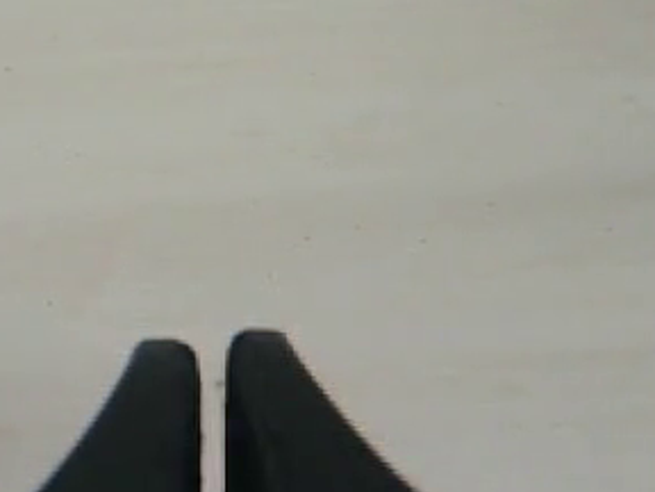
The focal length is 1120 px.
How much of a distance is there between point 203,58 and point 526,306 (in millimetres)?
218

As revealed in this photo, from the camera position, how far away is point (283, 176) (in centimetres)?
48.2

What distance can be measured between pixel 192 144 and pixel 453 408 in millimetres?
178

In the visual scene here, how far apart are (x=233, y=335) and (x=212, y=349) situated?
11 millimetres

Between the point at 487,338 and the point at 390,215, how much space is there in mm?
75

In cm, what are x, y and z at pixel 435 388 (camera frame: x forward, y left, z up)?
(39.3, -3.6, -4.7)

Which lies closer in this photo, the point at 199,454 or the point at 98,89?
the point at 199,454

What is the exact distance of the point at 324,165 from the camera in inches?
19.40

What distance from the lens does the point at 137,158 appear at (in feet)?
1.58

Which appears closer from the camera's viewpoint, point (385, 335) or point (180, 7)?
point (385, 335)

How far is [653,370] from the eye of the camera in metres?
0.41

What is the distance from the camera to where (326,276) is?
0.43m

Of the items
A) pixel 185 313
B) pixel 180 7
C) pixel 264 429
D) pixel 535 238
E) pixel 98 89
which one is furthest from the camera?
pixel 180 7

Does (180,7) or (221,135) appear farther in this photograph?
(180,7)

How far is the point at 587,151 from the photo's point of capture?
52.0 cm

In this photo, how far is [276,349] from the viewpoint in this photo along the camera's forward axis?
0.11 meters

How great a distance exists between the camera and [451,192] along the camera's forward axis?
484mm

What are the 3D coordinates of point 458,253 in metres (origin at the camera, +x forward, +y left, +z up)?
(0.451, -0.050, -0.003)

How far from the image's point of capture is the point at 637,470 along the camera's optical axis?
0.38 m

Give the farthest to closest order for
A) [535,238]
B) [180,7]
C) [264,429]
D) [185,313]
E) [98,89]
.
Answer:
[180,7], [98,89], [535,238], [185,313], [264,429]

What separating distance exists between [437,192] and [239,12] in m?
0.18

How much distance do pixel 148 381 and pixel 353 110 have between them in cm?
43.6

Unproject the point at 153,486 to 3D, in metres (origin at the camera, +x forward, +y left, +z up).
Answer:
(0.085, 0.013, -0.018)
